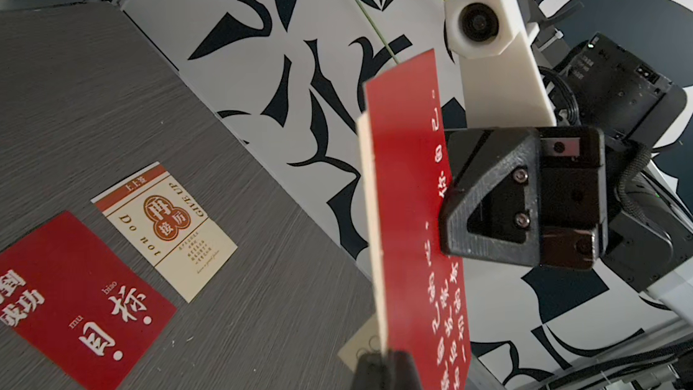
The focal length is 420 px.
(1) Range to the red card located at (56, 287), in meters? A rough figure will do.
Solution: 0.37
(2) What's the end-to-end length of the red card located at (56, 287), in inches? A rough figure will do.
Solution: 6
